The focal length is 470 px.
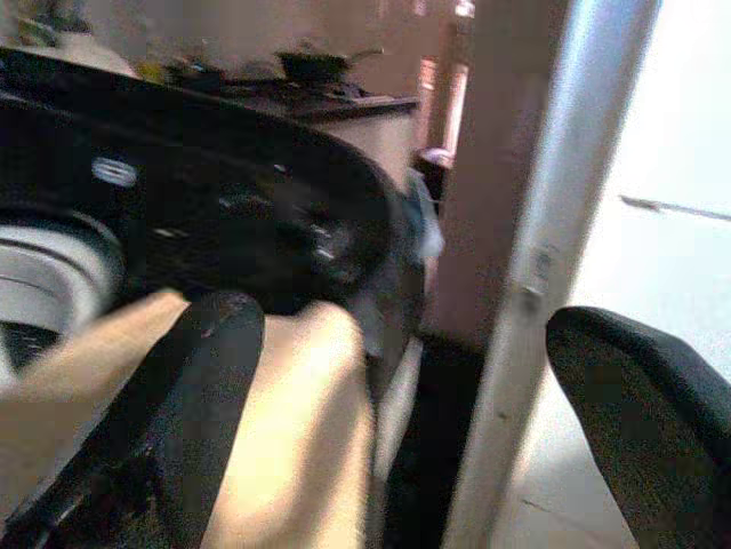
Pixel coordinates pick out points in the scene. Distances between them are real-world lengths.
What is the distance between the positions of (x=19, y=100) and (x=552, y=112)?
1.312 ft

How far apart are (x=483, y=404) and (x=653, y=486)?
0.36m

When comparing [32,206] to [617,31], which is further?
[32,206]

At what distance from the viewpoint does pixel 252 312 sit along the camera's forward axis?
0.317 feet

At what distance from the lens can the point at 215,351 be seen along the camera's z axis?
7.8cm

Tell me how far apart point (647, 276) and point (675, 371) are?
0.29m

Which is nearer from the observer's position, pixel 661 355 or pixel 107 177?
pixel 661 355

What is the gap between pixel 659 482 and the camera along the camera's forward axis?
69mm

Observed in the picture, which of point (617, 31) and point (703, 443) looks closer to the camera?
point (703, 443)

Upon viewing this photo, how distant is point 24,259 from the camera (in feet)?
1.36

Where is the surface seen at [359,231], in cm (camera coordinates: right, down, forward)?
(-0.6, -2.3, 25.5)

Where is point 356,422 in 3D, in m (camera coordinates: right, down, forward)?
(-0.005, 0.062, 0.194)

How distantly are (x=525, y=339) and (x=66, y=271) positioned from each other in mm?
397

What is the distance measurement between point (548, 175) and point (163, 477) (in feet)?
0.97

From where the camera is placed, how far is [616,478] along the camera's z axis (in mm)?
80

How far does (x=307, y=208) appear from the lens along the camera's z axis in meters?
0.27

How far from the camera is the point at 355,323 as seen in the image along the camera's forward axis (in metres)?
0.21

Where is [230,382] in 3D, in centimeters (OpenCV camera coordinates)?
(-2.6, 2.0, 8.6)

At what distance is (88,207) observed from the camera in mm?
358

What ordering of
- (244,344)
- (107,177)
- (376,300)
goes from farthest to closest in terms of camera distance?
(107,177)
(376,300)
(244,344)

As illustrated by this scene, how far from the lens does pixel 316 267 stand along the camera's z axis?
9.66 inches

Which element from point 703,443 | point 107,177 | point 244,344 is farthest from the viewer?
point 107,177
